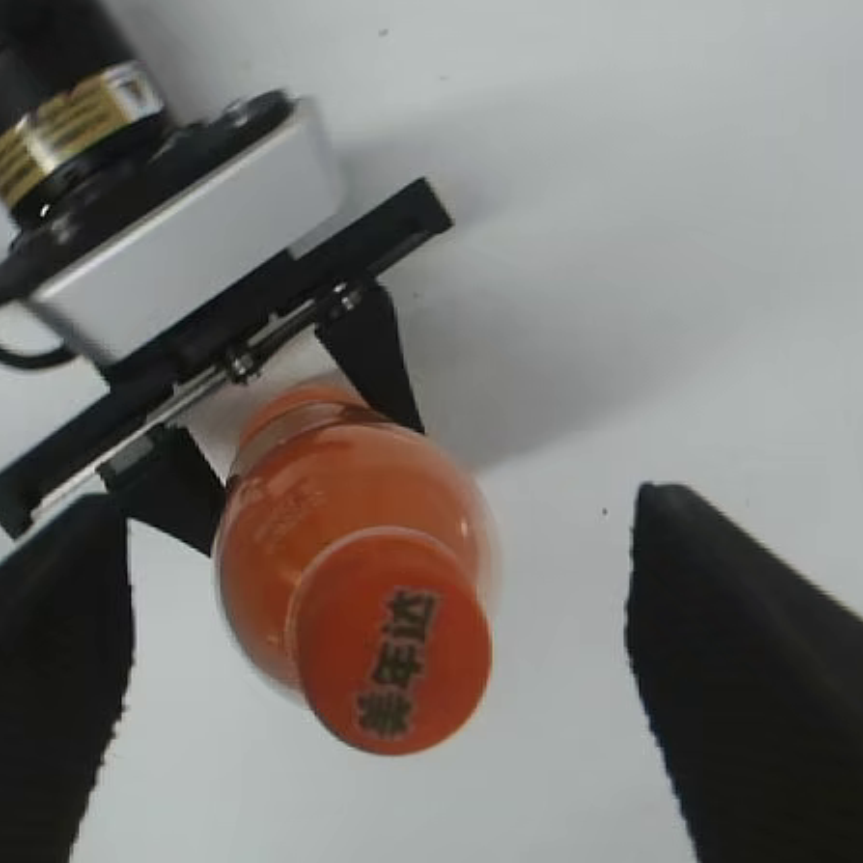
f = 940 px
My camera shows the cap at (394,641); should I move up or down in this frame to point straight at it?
down
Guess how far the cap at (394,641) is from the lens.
0.131 m
